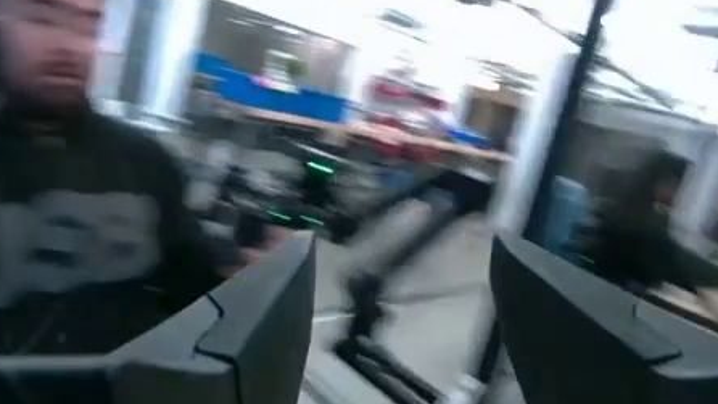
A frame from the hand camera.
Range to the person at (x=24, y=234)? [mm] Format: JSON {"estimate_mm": 664}
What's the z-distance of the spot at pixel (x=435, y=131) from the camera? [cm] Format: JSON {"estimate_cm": 483.3}
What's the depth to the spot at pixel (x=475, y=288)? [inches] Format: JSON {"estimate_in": 167.1}
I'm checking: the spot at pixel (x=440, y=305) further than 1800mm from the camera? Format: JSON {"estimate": true}
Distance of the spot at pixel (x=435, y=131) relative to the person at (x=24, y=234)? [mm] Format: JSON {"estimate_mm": 4378}
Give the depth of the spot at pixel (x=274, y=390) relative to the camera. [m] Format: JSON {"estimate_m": 0.077}
